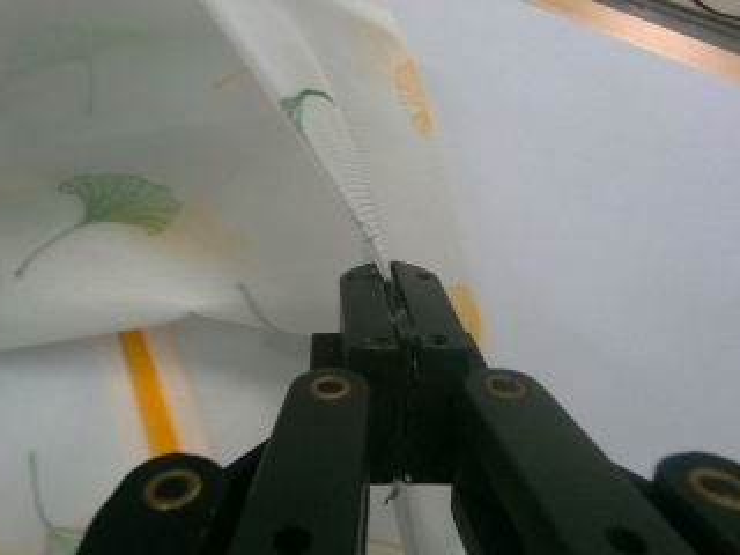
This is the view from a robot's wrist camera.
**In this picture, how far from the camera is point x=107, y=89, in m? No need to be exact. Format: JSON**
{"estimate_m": 0.23}

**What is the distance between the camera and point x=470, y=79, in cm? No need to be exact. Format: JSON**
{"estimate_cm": 28}

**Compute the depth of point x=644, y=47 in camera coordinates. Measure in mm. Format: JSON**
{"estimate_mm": 307}

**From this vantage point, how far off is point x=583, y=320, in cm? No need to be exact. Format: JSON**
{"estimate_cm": 21}

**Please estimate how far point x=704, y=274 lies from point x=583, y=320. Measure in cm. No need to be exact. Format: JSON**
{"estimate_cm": 7}

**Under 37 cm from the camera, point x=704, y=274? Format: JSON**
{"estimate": true}

